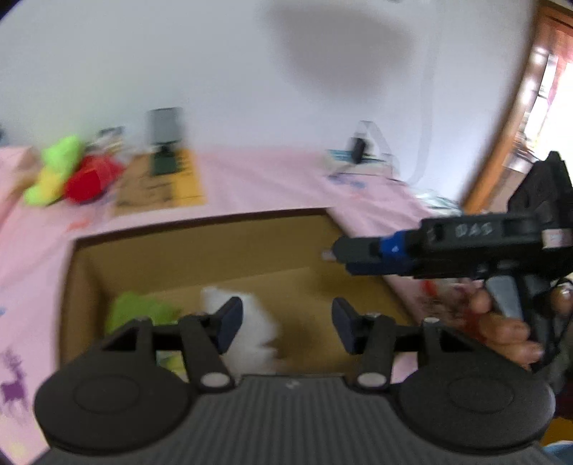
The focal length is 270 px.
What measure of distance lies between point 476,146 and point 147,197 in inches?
56.24

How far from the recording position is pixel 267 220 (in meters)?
0.311

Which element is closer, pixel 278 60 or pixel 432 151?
pixel 278 60

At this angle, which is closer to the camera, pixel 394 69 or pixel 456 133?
pixel 394 69

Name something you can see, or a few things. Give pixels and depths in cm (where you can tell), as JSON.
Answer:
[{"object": "fluffy white soft toy", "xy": [251, 329]}, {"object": "dark phone stand", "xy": [165, 143], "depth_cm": 50.3}, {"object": "neon-green plush toy", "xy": [54, 172]}, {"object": "open brown cardboard box", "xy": [215, 250], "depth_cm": 30.9}, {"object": "pink patterned cloth", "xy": [272, 179], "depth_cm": 58.4}, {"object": "lime-green soft toy", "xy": [140, 311]}]

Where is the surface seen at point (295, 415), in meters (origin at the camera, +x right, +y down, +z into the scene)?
(0.001, 0.037, 0.047)

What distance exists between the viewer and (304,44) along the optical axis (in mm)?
531

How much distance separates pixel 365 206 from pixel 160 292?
1.484 feet

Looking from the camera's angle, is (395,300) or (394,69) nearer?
(395,300)

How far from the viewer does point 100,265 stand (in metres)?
0.239

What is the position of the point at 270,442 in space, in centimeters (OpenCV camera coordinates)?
(-0.4, 3.8, 3.9)

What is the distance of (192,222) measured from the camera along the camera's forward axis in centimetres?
27.4

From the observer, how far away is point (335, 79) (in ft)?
2.056

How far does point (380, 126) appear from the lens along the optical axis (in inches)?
31.08

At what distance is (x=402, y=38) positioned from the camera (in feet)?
1.917

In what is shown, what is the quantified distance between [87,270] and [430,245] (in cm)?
31.6

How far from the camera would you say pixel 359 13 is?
50.0cm

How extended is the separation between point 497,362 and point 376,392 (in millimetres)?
38
